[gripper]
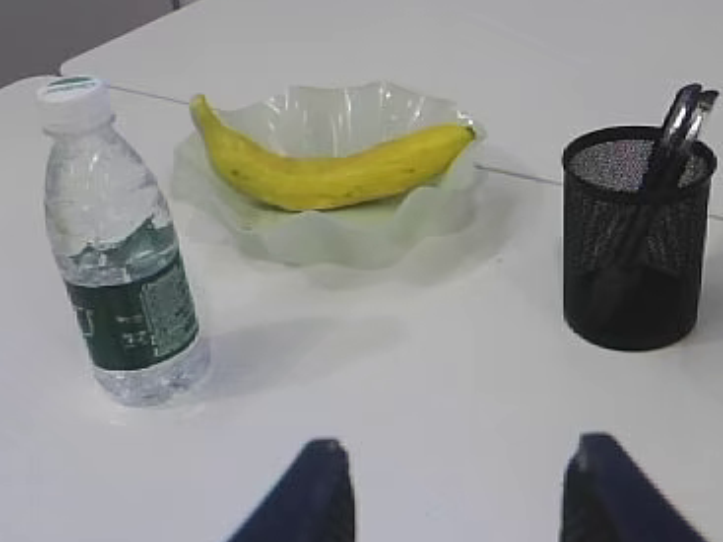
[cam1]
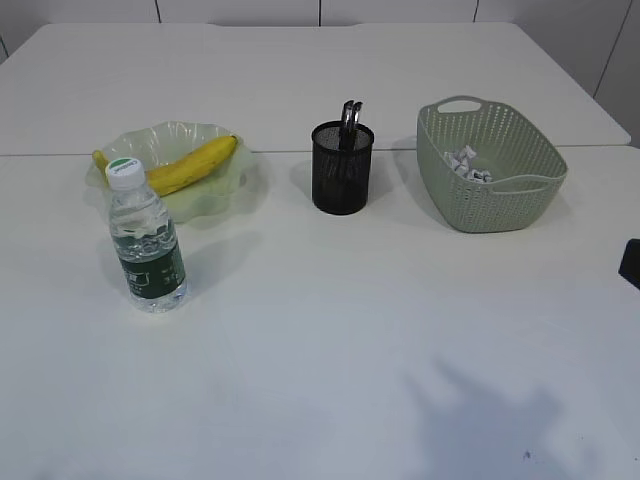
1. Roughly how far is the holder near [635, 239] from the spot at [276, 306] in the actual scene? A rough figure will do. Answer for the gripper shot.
9 inches
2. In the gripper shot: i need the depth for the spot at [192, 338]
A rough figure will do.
22 inches
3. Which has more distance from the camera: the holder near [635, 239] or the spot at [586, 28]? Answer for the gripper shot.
The spot at [586, 28]
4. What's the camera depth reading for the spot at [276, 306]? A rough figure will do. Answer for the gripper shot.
24 inches
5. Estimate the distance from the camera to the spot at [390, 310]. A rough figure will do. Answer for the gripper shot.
24 inches
